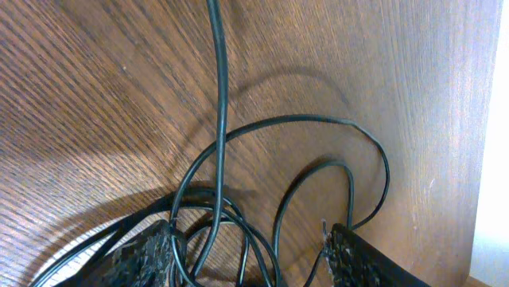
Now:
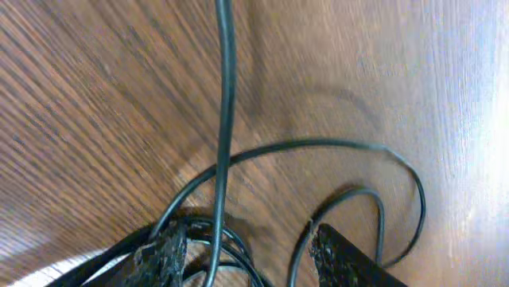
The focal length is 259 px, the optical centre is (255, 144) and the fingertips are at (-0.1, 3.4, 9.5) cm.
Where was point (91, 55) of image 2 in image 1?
[112, 57]
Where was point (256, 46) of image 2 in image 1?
[238, 45]
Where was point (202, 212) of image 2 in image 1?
[204, 185]
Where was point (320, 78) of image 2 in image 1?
[292, 68]
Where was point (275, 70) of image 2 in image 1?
[254, 63]
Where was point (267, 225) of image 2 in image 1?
[252, 190]
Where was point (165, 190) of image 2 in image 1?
[170, 161]
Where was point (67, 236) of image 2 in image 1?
[99, 196]
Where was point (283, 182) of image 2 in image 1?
[264, 155]
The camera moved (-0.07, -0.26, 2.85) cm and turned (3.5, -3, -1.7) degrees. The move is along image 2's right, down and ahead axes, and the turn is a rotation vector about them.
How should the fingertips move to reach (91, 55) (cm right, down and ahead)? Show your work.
Same point in image 1: (112, 57)
Lens distortion: small
With the camera's turn undone = (112, 57) rotated by (-3.5, 3, 1.7) degrees = (134, 73)
Shift in x = 134 − 91 = 43 px
Pixels from centre = 134 − 255 = -121 px
Depth = (focal length × move right − pixels from centre × move ahead) / shift = (259 × (-0.07) − (-121) × 2.85) / 43 = (-18.13 − (-344.85)) / 43 = 326.72 / 43 = 7.6 cm
Right of the camera = (x − centre x) × depth / focal length = (91 − 255) × 7.6 / 259 = -4.8 cm
Down from the camera = (y − centre y) × depth / focal length = (55 − 144) × 7.6 / 259 = -2.6 cm
From the fingertips = (right, down, depth) − fingertips = (-4.8, -2.6, 7.6) − (-0.1, 3.4, 9.5) = (-4.7, -6.0, -1.9) cm
Between the fingers? no
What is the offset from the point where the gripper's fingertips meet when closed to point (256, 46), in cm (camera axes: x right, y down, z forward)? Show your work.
Same point in image 1: (238, 45)
Lens distortion: small
With the camera's turn undone = (238, 45) rotated by (-3.5, 3, 1.7) degrees = (254, 63)
Shift in y = 63 − 46 = 17 px
Pixels from centre = 63 − 144 = -81 px
Depth = (focal length × move down − pixels from centre × move ahead) / shift = (259 × (-0.26) − (-81) × 2.85) / 17 = (-67.34 − (-230.85)) / 17 = 163.51 / 17 = 9.6 cm
Right of the camera = (x − centre x) × depth / focal length = (256 − 255) × 9.6 / 259 = 0.0 cm
Down from the camera = (y − centre y) × depth / focal length = (46 − 144) × 9.6 / 259 = -3.6 cm
From the fingertips = (right, down, depth) − fingertips = (0.0, -3.6, 9.6) − (-0.1, 3.4, 9.5) = (0.1, -7.0, 0.1) cm
Between the fingers? no
